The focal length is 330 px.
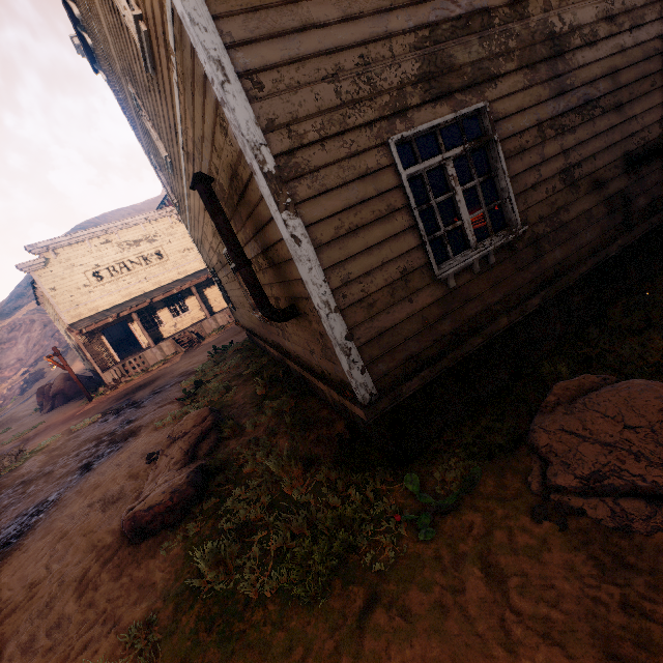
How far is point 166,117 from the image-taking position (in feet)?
17.8

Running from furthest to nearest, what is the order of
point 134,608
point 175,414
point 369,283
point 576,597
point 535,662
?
1. point 175,414
2. point 134,608
3. point 369,283
4. point 576,597
5. point 535,662

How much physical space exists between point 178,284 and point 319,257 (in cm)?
2131

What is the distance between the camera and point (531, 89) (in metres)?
3.95

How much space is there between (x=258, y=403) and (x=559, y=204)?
21.6ft

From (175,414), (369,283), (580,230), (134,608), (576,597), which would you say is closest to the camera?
(576,597)

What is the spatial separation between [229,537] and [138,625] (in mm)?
1082

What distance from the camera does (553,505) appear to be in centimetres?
279

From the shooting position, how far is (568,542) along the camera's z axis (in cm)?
249

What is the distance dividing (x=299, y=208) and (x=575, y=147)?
12.9ft

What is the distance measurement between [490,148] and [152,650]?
627cm

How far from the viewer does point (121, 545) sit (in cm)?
487

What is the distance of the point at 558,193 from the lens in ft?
14.1

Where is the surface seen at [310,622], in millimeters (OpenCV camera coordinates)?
(-177, 2424, 2766)

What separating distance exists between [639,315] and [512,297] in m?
2.02

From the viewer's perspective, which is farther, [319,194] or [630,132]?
[630,132]

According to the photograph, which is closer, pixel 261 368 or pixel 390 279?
pixel 390 279

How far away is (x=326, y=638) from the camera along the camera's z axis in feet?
8.51

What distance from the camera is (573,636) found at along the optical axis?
203 cm

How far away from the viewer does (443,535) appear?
2963 mm

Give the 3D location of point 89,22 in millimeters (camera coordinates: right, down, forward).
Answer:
(-5883, -7521, 8062)

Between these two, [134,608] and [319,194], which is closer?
[319,194]

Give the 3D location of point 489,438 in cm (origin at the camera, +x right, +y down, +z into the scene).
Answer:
(171, 116, 359)
